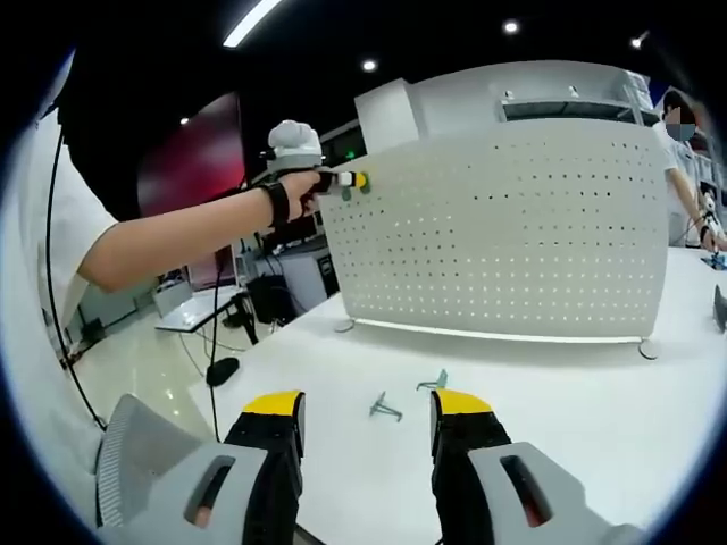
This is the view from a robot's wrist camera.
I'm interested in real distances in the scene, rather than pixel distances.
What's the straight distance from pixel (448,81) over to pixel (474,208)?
114.2 inches.
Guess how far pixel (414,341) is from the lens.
18.3 inches.
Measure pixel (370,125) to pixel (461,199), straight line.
108.9 inches.
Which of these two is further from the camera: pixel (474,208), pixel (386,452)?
Pixel (474,208).
